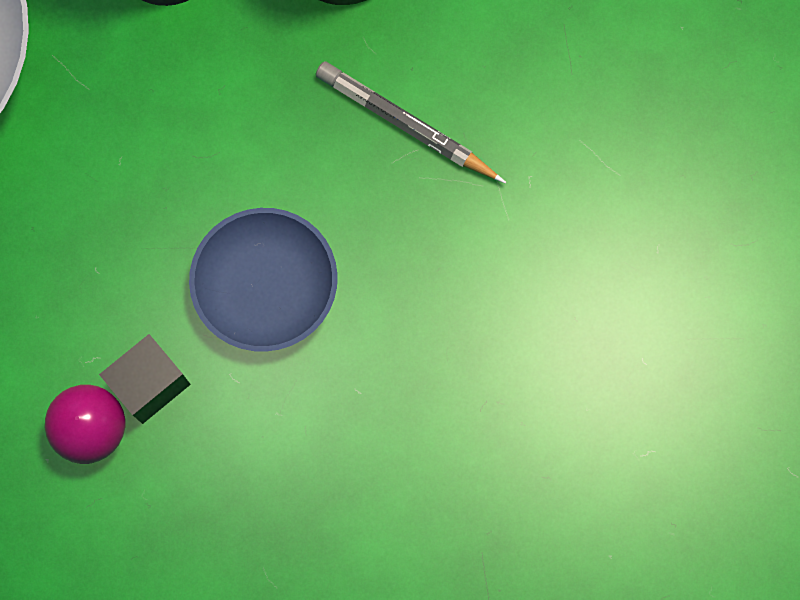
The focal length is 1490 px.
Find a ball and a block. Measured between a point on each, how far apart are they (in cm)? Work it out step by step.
Ball: pixel (84, 424), depth: about 78.1 cm
Block: pixel (145, 379), depth: about 79.6 cm
Difference across the image: about 3.7 cm
Depth difference = 79.6 - 78.1 = 1.5 cm
Total distance = sqrt(difference across the image^2 + depth difference^2) = sqrt(3.7^2 + 1.5^2) = 4.0 cm
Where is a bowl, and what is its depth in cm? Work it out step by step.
Location: (263, 279)
Edges: (189, 280), (336, 280)
Apparent size = 336 - 189 = 147 px
Actual size: about 8.1 cm
Distance = focal length * actual size / apparent size = 1490 * 8.1 / 147 = 82.1 cm
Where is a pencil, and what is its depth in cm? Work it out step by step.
Location: (403, 119)
Edges: (318, 67), (505, 182)
Apparent size = sqrt((505 - 318)^2 + (182 - 67)^2) = 220 px
Actual size: about 12.8 cm
Distance = focal length * actual size / apparent size = 1490 * 12.8 / 220 = 86.7 cm
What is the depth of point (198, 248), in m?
0.828
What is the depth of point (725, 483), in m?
0.817
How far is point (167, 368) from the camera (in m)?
0.798
